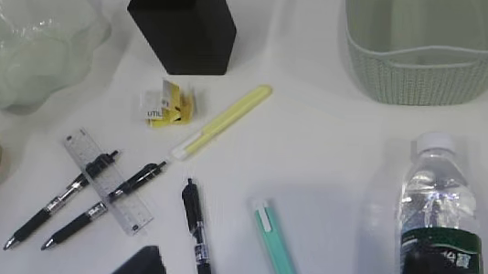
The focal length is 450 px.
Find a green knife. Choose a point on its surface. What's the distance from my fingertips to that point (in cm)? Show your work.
Where the fingertips would meet: pixel (280, 257), depth ~ 12.1 cm
Green knife: pixel (283, 263), depth ~ 39.2 cm
Forward = object depth - fingertip depth = 39.2 - 12.1 = 27.1 cm
Right of the fingertips ~ 0.0 cm
Down from the fingertips ~ 6.2 cm
Distance = sqrt(forward**2 + right**2 + down**2) = sqrt(27.1**2 + 0.0**2 + 6.2**2) = 27.8 cm
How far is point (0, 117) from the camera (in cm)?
55.7
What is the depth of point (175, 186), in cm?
46.1
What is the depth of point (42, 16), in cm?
61.4
